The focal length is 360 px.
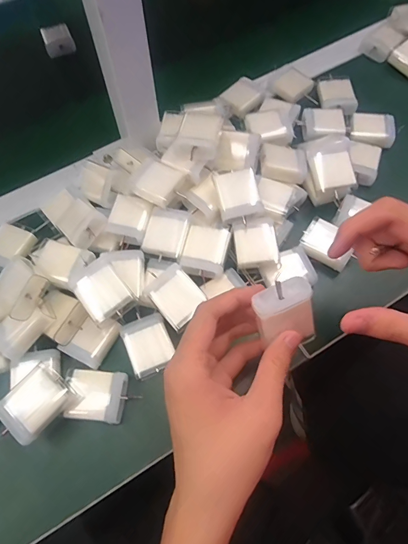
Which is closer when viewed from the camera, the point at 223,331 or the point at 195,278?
the point at 223,331

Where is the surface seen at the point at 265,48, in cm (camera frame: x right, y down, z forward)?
(16.5, -60.4, 97.8)

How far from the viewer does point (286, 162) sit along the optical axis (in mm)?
390

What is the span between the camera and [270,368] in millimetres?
242

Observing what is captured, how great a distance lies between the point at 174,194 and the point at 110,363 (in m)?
0.17

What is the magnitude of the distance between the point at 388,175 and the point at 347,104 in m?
0.11

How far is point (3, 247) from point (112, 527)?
14.46 inches

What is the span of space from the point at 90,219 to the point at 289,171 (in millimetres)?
214

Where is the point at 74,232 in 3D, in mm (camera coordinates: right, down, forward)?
(-131, -39, 359)

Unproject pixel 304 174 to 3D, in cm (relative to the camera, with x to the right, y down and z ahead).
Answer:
(10.8, -10.5, 38.9)

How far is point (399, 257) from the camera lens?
243 mm

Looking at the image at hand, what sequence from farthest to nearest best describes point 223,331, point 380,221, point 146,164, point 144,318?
point 146,164 → point 144,318 → point 223,331 → point 380,221

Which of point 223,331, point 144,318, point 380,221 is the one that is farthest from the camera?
point 144,318

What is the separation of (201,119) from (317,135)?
0.490ft

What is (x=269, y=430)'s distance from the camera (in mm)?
221

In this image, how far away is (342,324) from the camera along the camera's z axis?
234 millimetres

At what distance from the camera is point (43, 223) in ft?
1.26

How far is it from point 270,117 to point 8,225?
316 mm

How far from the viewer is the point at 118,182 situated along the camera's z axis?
0.39 metres

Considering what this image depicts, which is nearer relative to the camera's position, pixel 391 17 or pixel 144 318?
pixel 144 318

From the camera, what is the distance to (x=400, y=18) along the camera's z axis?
1.703ft

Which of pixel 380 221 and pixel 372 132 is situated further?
pixel 372 132

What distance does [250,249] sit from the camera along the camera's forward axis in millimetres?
343
